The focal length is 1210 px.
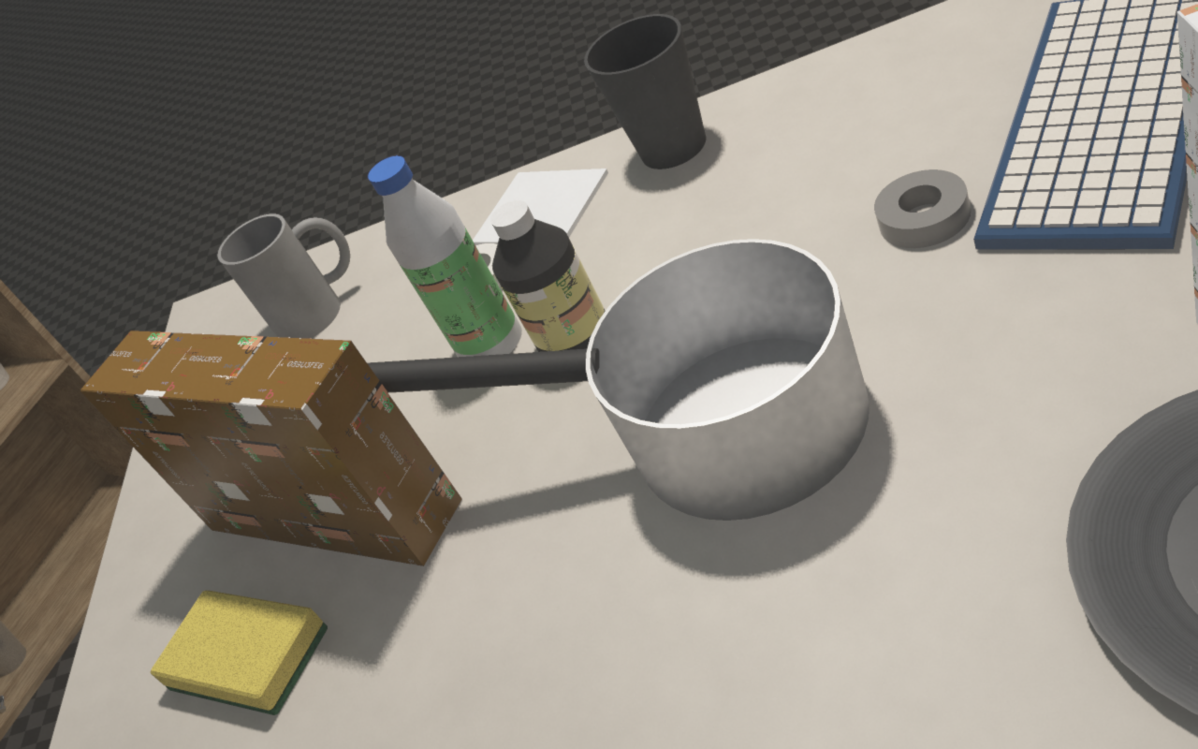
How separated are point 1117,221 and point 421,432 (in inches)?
21.05

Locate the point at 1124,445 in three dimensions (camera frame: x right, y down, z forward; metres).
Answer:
(0.303, 0.041, 0.698)

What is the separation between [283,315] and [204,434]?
0.28m

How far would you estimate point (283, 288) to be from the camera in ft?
3.55

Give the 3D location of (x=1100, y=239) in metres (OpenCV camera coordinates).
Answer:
(0.341, -0.092, 0.822)

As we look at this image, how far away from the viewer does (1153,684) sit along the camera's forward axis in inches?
23.43

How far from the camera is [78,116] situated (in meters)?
3.67

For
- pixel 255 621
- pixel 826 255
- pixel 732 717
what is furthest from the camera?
pixel 826 255

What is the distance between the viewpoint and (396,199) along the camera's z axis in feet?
2.95

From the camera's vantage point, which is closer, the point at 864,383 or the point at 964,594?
the point at 964,594

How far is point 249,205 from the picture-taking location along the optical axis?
282.9 cm

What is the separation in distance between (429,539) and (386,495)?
0.06 metres

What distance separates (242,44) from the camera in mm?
3580

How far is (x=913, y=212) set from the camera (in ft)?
3.05

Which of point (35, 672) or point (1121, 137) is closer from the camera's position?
point (1121, 137)

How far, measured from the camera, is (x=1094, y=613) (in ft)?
2.08

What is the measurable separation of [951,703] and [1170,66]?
545 mm
